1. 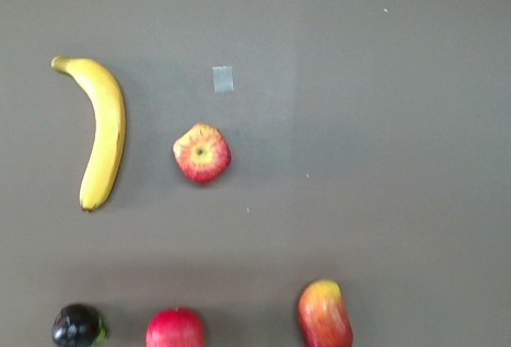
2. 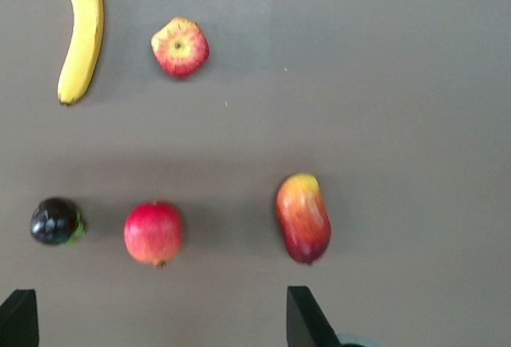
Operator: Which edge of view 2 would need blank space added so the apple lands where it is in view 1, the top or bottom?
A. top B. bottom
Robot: A
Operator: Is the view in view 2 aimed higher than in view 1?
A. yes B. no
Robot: B
